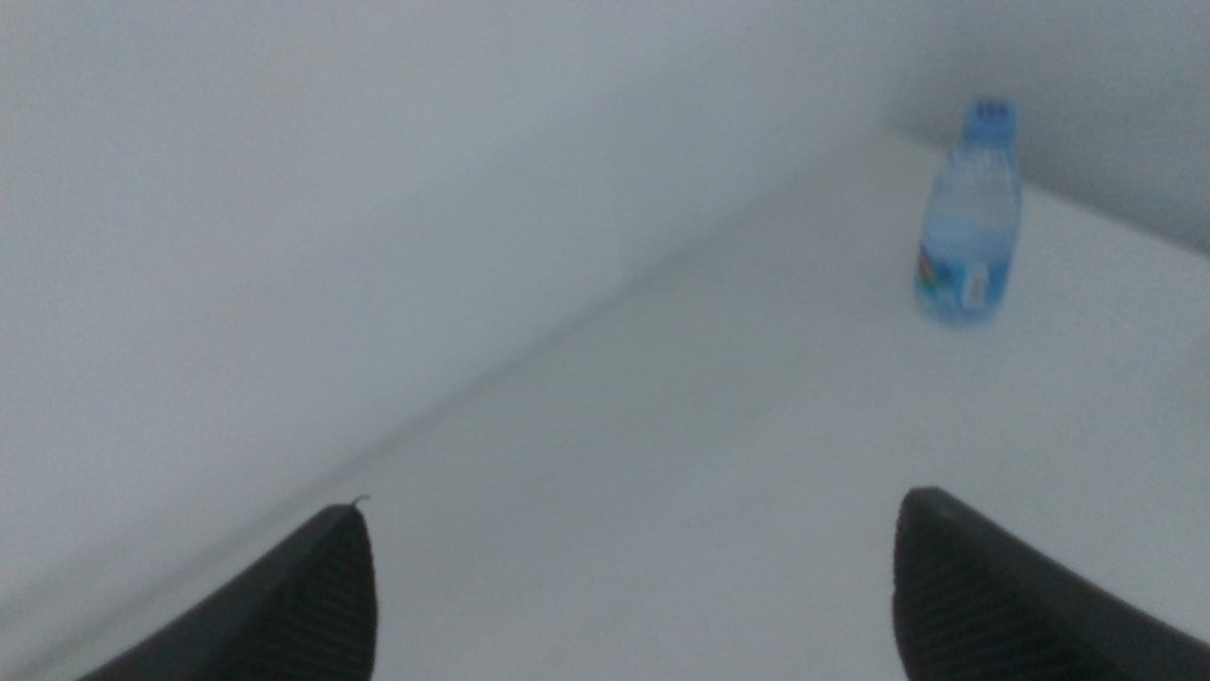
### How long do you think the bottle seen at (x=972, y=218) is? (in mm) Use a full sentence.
In real life, the bottle seen at (x=972, y=218) is about 167 mm long.

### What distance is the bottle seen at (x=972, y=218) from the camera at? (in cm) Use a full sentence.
The camera is separated from the bottle seen at (x=972, y=218) by 58.8 cm.

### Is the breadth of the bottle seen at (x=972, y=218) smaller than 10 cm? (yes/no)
Yes

